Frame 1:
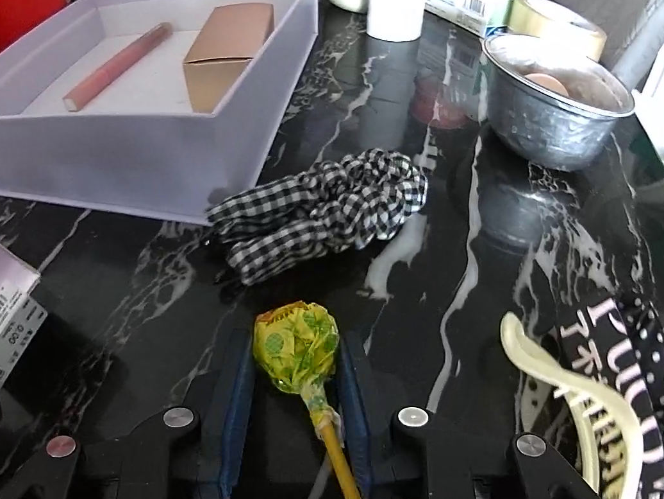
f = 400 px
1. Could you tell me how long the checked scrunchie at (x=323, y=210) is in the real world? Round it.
9 cm
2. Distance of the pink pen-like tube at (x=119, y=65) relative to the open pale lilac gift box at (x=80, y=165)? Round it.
15 cm
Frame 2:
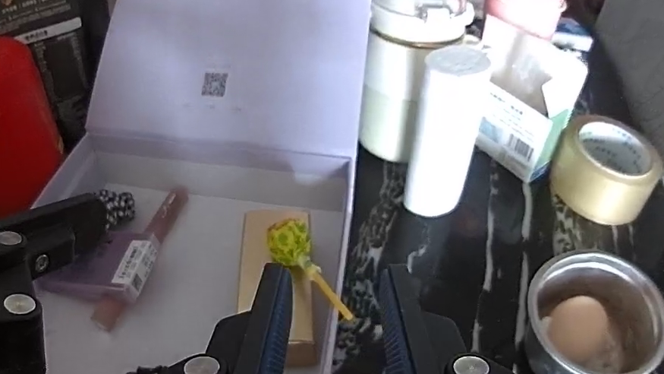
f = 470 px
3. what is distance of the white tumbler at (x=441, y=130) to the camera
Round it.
32 cm
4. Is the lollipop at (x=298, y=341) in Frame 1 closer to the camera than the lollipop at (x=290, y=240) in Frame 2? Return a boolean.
true
